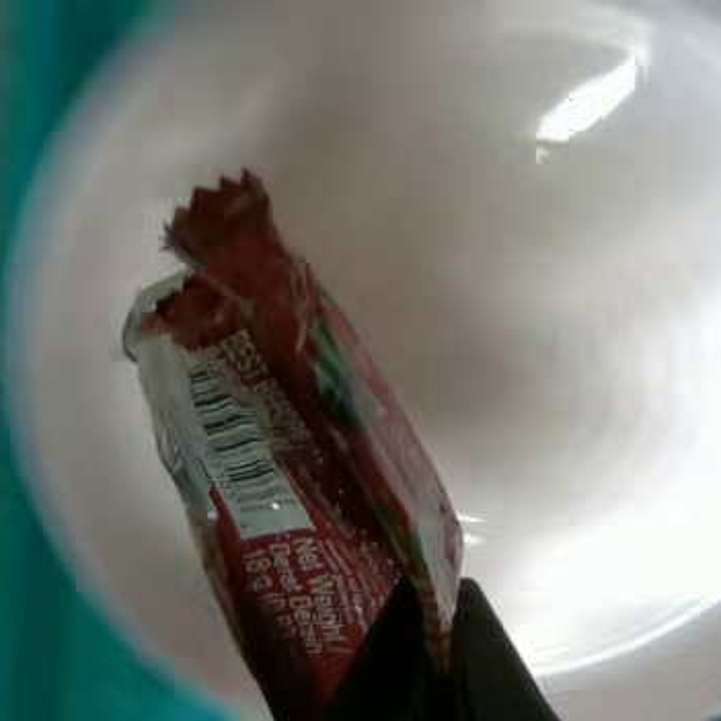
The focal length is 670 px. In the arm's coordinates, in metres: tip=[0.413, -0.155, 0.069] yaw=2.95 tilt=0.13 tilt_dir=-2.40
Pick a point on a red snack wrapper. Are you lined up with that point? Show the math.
Red snack wrapper: pixel (321, 514)
Going straight down, the gripper lands at: (414, 422)
Offset right in the image ≈ -0.015 m
Offset up in the image ≈ 0.014 m (as if seen from straight overhead; perspective puts the point's pixel below the landing spot)
Image right, in the arm's axes = (cos(yaw), sin(yaw)) = (cos(2.95), sin(2.95)) = (-0.982, 0.190)
Image up, in the arm's axes = (-sin(yaw), cos(yaw)) = (-0.190, -0.982)
Move = offset right * image right + offset up * image up = -0.015 * (-0.982, 0.190) + 0.014 * (-0.190, -0.982) = (0.012, -0.017) m
Target = tip + move = (0.413, -0.155) + (0.012, -0.017) = (0.425, -0.172) m
Distance to move = sqrt(0.012^2 + (-0.017)^2) = 0.021 m
Lined up (within 0.02 m)? 0.021 >= 0.02, so no
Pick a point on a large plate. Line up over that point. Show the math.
Large plate: pixel (631, 212)
Going straight down, the gripper lands at: (414, 422)
Offset right in the image ≈ 0.046 m
Offset up in the image ≈ 0.049 m
Image right, in the arm's axes = (cos(yaw), sin(yaw)) = (cos(2.95), sin(2.95)) = (-0.982, 0.190)
Image up, in the arm's axes = (-sin(yaw), cos(yaw)) = (-0.190, -0.982)
Move = offset right * image right + offset up * image up = 0.046 * (-0.982, 0.190) + 0.049 * (-0.190, -0.982) = (-0.054, -0.039) m
Target = tip + move = (0.413, -0.155) + (-0.054, -0.039) = (0.359, -0.194) m
Distance to move = sqrt((-0.054)^2 + (-0.039)^2) = 0.067 m
Lined up to begin with (within 0.02 m)? 0.067 >= 0.02, so no
